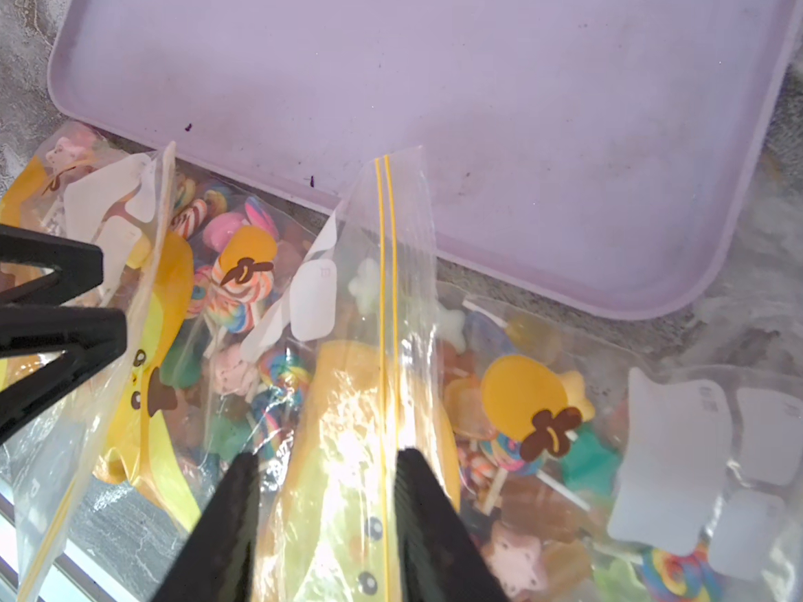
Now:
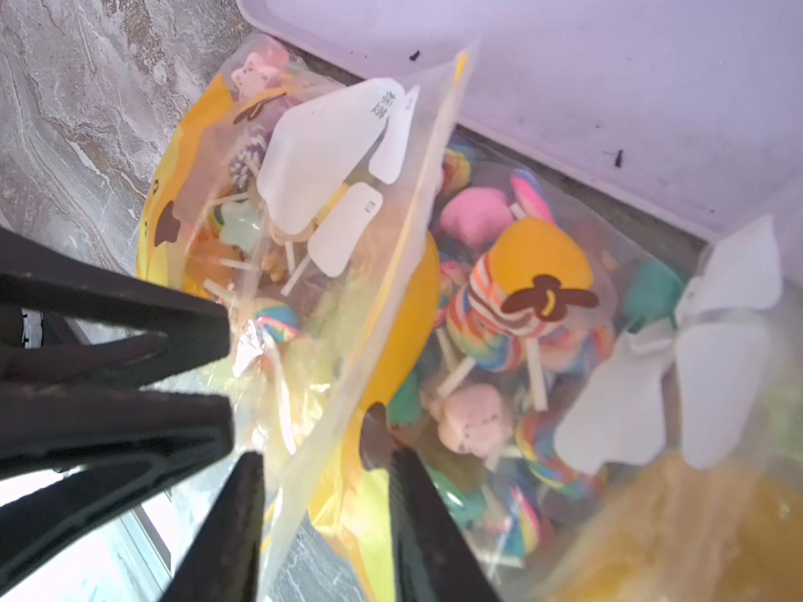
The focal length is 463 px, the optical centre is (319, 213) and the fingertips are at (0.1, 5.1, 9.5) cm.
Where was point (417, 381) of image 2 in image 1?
[194, 355]
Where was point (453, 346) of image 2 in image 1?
[213, 323]
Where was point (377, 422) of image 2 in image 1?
[155, 380]
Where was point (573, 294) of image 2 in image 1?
[260, 265]
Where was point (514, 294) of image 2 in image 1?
[228, 273]
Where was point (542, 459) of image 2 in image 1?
[275, 383]
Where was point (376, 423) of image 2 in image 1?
[155, 381]
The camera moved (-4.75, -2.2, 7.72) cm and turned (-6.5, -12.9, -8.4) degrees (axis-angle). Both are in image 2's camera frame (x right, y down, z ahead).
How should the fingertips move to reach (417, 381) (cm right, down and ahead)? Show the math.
In image 1: (194, 355)
Lens distortion: small
With the camera's turn undone = (194, 355) rotated by (6.5, 12.9, 8.4) degrees = (288, 284)
Shift in x = 288 − 417 = -129 px
Pixels from centre = 288 − 319 = -31 px
Depth = (focal length × move right − pixels from centre × move ahead) ÷ shift = (463 × (-4.75) − (-31) × 7.72) ÷ (-129) = (-2199.25 − (-239.32)) ÷ (-129) = -1959.93 ÷ (-129) = 15.2 cm
Right of the camera ≈ 3.2 cm
Down from the camera ≈ 5.2 cm
Offset = (right, down, depth) − fingertips = (3.2, 5.2, 15.2) − (0.1, 5.1, 9.5) = (3.1, 0.1, 5.7) cm
Would closing now pinch that exact spot? no
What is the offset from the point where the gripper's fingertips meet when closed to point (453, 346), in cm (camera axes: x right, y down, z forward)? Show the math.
In image 1: (213, 323)
Lens distortion: small
With the camera's turn undone = (213, 323) rotated by (6.5, 12.9, 8.4) degrees = (309, 258)
Shift in x = 309 − 453 = -144 px
Pixels from centre = 309 − 319 = -10 px
Depth = (focal length × move right − pixels from centre × move ahead) ÷ shift = (463 × (-4.75) − (-10) × 7.72) ÷ (-144) = (-2199.25 − (-77.2)) ÷ (-144) = -2122.05 ÷ (-144) = 14.7 cm
Right of the camera ≈ 4.3 cm
Down from the camera ≈ 3.9 cm
Offset = (right, down, depth) − fingertips = (4.3, 3.9, 14.7) − (0.1, 5.1, 9.5) = (4.2, -1.2, 5.2) cm
Would closing now pinch that exact spot? no
